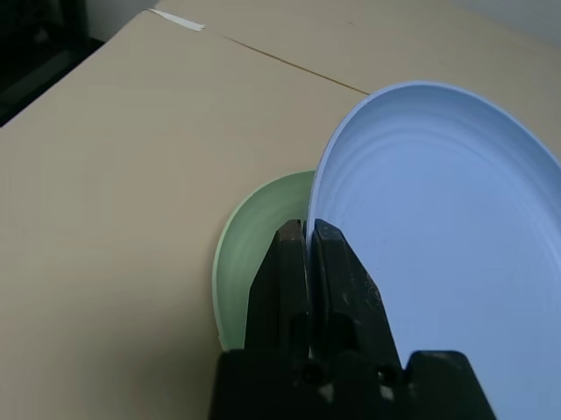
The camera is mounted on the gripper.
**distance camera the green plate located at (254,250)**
around 21.4 centimetres

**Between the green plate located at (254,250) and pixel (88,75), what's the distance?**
around 20.8 centimetres

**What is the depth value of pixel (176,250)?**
around 20.6 centimetres

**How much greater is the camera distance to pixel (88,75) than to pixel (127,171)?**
around 5.0 centimetres

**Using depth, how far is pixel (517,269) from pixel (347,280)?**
around 14.2 centimetres

